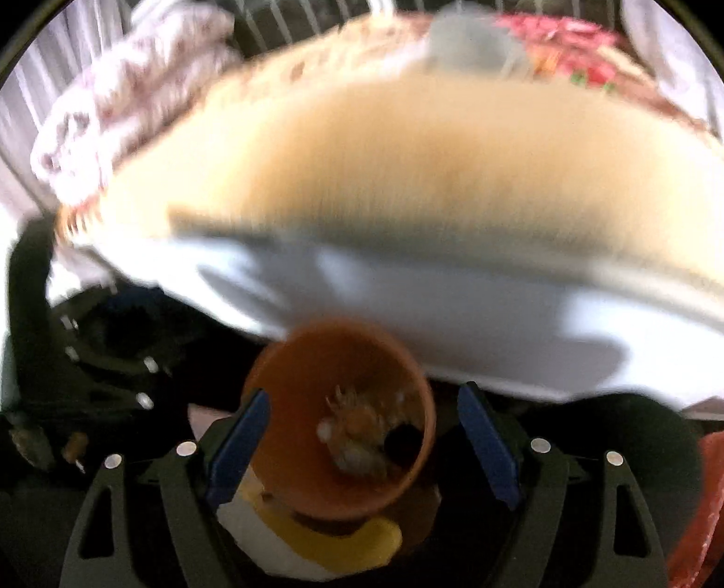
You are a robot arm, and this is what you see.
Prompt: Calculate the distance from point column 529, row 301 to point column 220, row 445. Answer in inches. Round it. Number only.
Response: 9

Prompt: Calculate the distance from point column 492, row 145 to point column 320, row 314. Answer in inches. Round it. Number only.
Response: 13

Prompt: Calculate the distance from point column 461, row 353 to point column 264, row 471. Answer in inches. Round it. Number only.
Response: 12

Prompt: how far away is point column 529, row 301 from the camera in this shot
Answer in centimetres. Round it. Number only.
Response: 20

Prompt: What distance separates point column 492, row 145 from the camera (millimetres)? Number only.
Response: 100

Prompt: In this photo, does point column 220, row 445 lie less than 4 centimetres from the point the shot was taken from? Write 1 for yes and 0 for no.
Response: 0

